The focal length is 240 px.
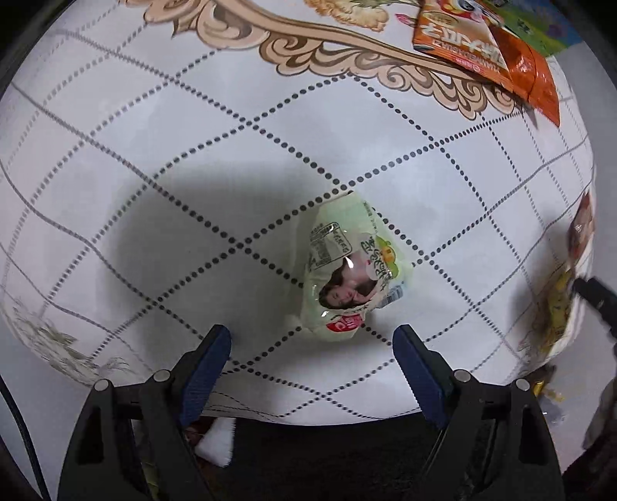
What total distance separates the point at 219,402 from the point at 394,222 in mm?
167

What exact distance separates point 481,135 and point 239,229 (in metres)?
0.168

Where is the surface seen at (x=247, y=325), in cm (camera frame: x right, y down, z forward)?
(-3.5, 3.7, 12.8)

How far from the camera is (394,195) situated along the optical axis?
0.391 ft

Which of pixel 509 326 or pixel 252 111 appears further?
pixel 509 326

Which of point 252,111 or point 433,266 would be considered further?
point 433,266

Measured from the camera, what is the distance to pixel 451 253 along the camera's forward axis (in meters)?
0.130

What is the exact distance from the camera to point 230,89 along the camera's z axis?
0.097 metres

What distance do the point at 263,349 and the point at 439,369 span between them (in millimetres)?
97

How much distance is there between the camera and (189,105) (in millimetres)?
96

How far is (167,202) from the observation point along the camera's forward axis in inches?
4.25

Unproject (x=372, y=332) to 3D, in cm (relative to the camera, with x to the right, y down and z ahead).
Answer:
(3.8, 4.4, 13.6)

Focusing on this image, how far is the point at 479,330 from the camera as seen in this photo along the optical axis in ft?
0.482

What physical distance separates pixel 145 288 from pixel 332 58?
0.562 feet

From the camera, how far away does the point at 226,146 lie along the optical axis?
4.14 inches

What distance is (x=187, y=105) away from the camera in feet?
0.315

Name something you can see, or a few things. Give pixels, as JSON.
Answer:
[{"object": "orange snack packet", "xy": [482, 50]}, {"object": "pale green packet", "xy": [353, 270]}]

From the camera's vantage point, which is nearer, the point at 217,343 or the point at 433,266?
the point at 217,343
